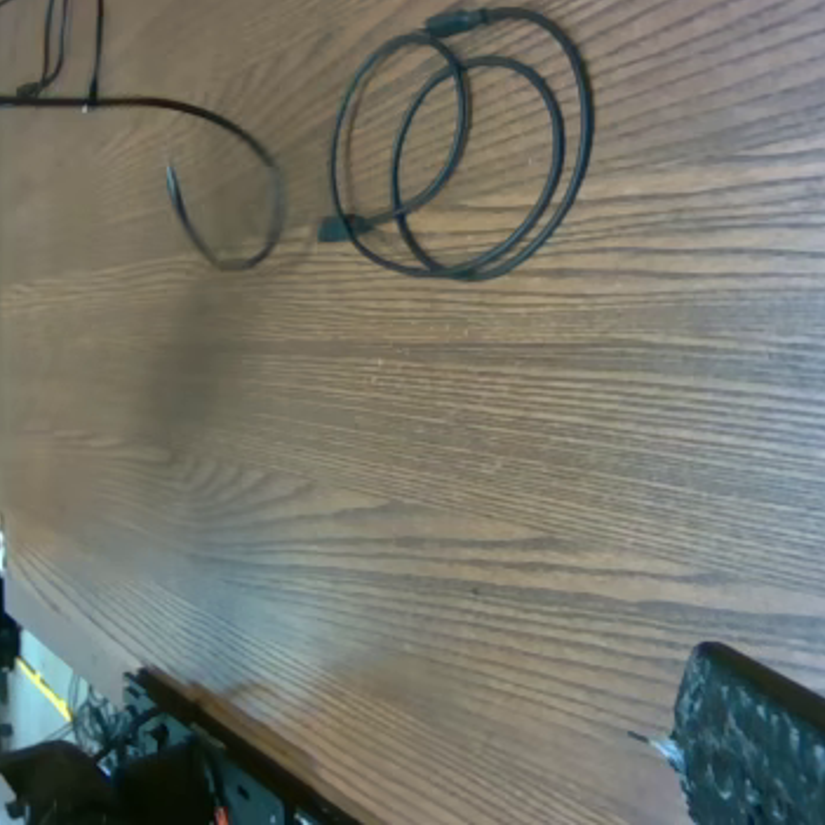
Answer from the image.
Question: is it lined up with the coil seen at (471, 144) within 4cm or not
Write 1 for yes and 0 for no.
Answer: 0

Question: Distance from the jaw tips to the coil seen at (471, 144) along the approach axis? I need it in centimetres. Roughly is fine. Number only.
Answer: 34

